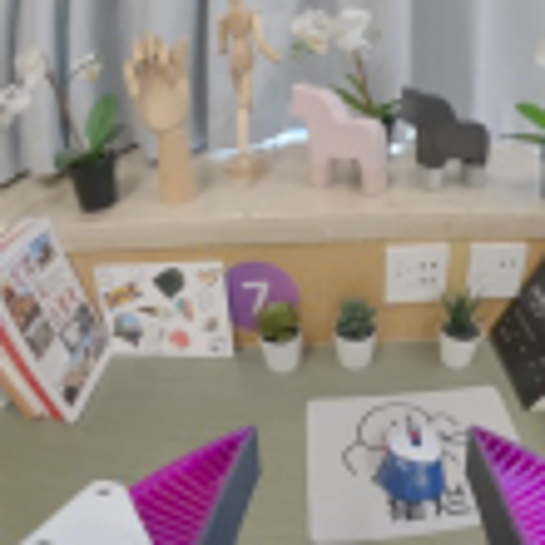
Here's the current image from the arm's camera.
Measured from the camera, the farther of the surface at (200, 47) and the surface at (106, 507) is the surface at (200, 47).
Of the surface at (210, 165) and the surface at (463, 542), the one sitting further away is the surface at (210, 165).
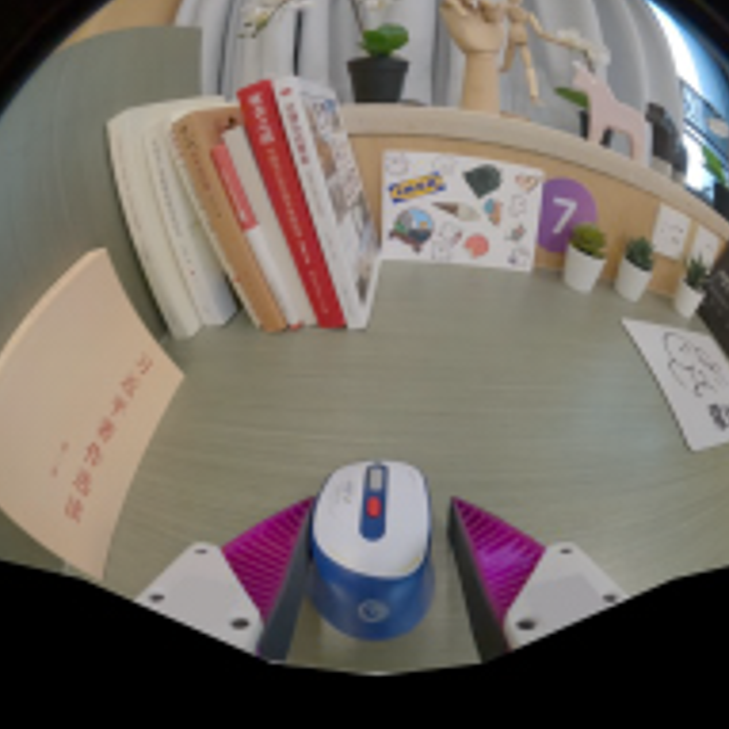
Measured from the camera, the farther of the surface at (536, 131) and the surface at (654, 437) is the surface at (536, 131).
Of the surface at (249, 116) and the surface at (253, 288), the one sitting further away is the surface at (253, 288).
